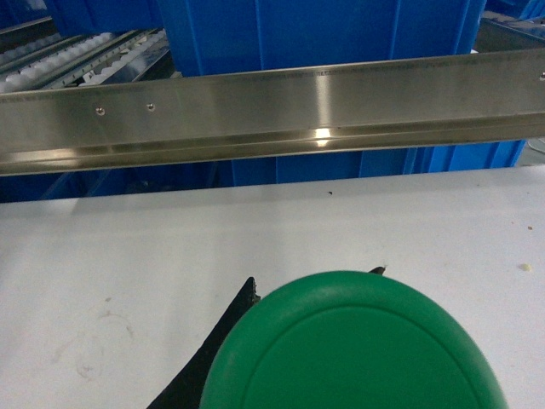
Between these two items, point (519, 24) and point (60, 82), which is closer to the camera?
point (519, 24)

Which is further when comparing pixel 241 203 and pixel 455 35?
pixel 241 203

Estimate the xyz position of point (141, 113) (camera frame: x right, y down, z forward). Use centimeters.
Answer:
(-14.7, -10.6, 36.8)

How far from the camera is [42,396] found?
31.6cm

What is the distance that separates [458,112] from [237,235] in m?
0.293

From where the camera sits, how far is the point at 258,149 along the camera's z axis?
398 mm

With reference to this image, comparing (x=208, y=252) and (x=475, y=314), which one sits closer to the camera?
(x=475, y=314)

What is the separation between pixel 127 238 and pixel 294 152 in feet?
0.797

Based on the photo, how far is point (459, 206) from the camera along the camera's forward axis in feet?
1.439

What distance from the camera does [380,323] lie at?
0.076 metres

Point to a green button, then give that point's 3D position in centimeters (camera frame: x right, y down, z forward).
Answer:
(357, 350), at (1.7, 3.0, 7.2)

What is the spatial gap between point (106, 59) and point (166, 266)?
56.9cm

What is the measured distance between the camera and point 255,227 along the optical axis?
43.8cm

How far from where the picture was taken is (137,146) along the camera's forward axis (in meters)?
0.394

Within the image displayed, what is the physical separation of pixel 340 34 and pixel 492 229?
0.290 meters

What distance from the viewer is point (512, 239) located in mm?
397

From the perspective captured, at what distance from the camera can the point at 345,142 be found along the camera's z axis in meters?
0.392

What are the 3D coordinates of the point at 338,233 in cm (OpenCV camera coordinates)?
(7.5, 2.8, 42.1)
